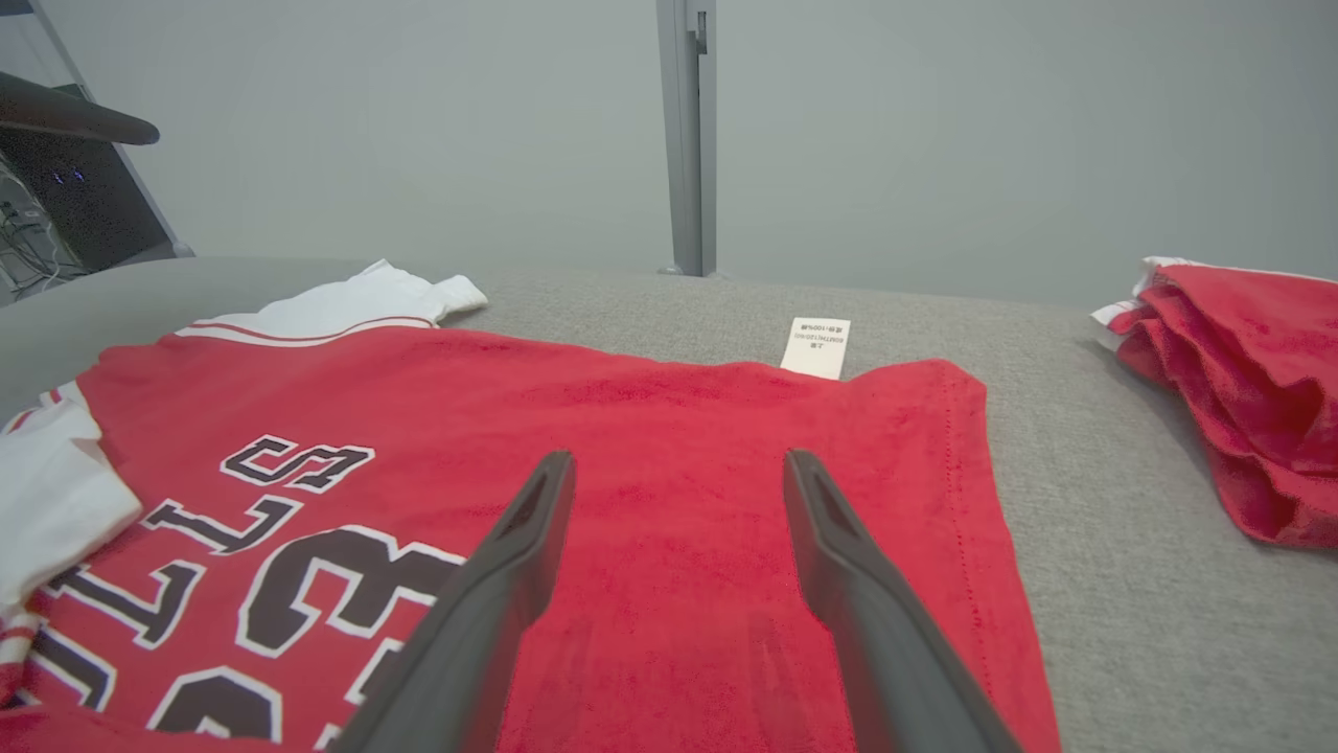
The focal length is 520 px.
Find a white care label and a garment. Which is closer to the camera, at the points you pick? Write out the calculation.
White care label: at (815, 351), depth ≈ 22.3 cm
Garment: at (322, 456), depth ≈ 19.5 cm
Comparison: 19.5 < 22.3
Answer: garment
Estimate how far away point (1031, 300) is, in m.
0.540
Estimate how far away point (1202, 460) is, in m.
0.183
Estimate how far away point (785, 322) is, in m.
0.282
